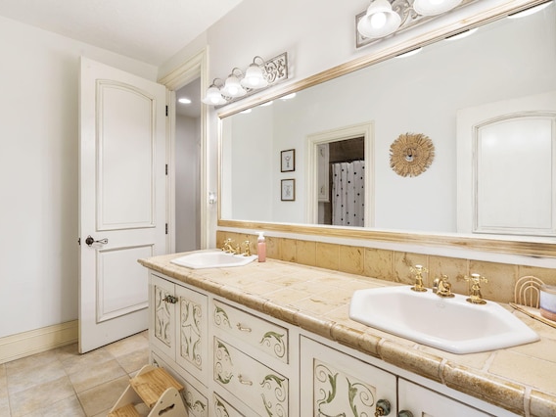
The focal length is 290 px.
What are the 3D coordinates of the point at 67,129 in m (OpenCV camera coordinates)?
(-1.74, -0.65, 2.47)

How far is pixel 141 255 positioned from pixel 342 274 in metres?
1.99

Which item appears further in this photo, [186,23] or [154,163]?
[154,163]

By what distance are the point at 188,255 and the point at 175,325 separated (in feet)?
1.47

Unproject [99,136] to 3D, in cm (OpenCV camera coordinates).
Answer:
(-139, -56, 233)

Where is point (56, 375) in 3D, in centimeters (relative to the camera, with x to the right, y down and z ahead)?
(-149, 113, 202)

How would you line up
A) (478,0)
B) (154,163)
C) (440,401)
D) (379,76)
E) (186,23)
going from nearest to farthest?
(440,401) < (478,0) < (379,76) < (186,23) < (154,163)

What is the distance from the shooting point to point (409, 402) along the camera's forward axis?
2.16 ft

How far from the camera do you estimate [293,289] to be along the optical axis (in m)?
1.11

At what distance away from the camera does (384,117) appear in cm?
126

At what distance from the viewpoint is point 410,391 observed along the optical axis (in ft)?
2.15

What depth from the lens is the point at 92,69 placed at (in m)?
2.29

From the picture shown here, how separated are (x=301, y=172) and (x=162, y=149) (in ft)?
5.63

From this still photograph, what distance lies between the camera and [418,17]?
3.61 ft

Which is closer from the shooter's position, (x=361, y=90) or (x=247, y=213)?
(x=361, y=90)

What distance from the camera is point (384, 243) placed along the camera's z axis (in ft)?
4.04

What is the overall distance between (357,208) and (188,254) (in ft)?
3.73

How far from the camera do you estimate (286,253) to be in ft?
5.45

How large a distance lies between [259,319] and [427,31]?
49.5 inches

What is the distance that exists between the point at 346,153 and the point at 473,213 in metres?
0.61

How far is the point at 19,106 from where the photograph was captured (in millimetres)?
2251

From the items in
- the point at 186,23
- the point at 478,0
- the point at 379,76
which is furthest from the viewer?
the point at 186,23
